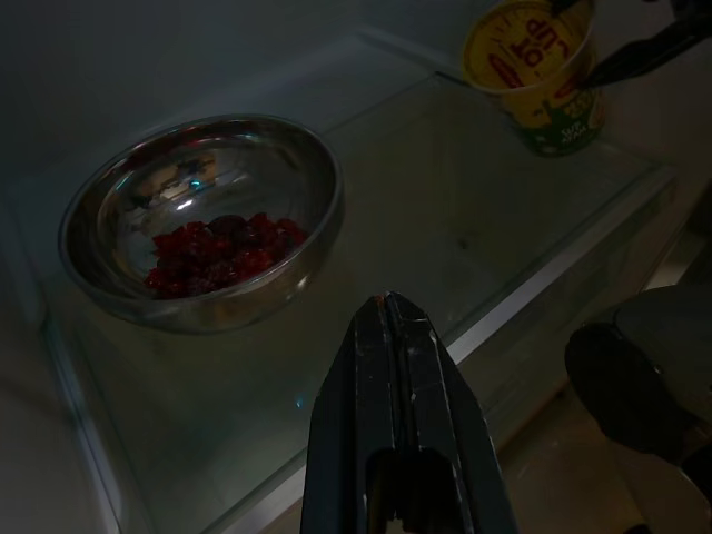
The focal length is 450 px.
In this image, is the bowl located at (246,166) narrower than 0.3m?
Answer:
Yes.
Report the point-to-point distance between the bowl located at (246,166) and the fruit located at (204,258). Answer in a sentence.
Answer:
The actual distance between the bowl located at (246,166) and the fruit located at (204,258) is close to 0.075m.
